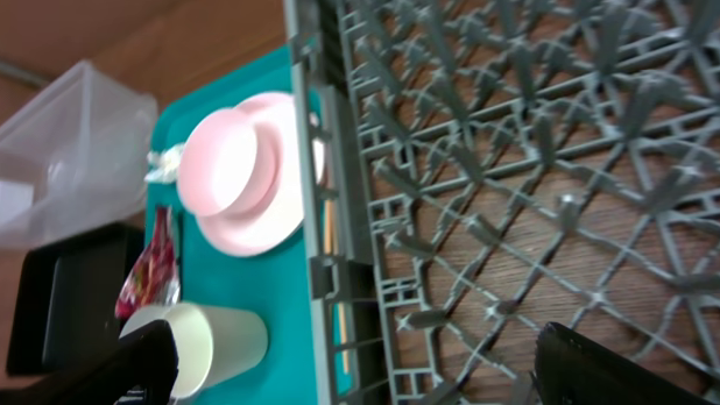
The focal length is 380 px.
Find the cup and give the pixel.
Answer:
(212, 343)

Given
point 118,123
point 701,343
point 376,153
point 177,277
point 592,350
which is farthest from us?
point 118,123

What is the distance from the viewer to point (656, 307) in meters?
0.242

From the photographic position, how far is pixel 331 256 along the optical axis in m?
0.275

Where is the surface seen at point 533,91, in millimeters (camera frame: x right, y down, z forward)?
(131, -84, 287)

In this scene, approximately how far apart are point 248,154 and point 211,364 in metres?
0.203

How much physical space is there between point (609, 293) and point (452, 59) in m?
0.218

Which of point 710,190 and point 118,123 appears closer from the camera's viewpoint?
point 710,190

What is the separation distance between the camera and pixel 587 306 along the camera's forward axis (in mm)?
258

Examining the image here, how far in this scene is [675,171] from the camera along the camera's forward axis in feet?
0.620

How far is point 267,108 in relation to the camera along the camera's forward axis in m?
0.434

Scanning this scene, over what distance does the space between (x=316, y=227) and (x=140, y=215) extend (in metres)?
0.383

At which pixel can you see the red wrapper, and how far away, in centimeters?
[142,265], 43.8 centimeters

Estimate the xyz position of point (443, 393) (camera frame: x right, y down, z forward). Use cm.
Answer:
(5.6, 12.9, 25.3)

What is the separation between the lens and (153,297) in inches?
17.23

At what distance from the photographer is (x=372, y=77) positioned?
376mm

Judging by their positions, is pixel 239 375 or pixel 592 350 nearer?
pixel 592 350

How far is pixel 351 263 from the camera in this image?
30.1 centimetres

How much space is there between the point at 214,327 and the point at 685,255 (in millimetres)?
344
